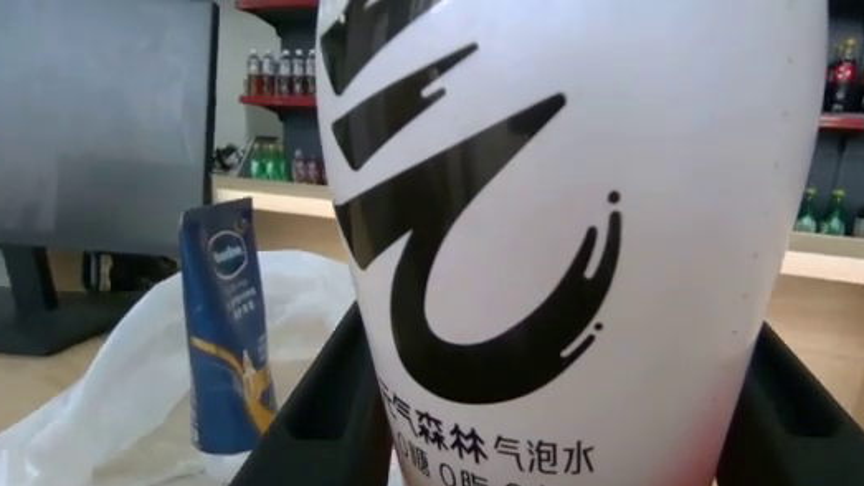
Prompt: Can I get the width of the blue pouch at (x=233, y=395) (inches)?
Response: I'd say 2 in.

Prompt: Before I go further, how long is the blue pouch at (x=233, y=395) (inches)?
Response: It measures roughly 7 in.

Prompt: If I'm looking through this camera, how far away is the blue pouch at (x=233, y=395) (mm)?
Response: Roughly 364 mm.

